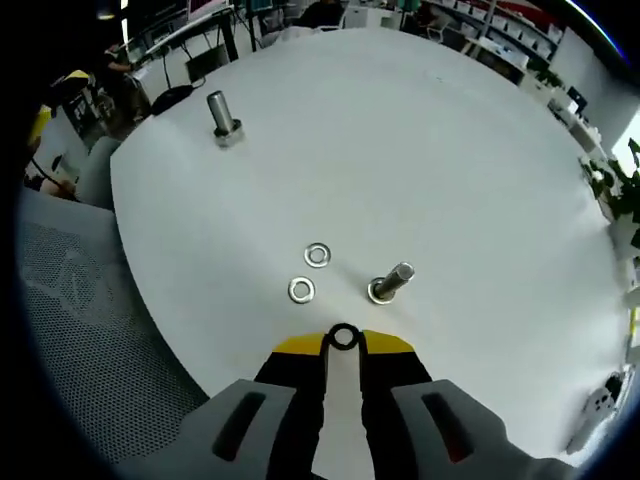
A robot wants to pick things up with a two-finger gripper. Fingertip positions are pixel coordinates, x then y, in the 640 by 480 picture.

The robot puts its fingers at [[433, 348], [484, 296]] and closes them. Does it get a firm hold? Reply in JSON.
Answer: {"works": false, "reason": "misses"}

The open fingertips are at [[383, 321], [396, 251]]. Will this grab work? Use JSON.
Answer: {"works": true}

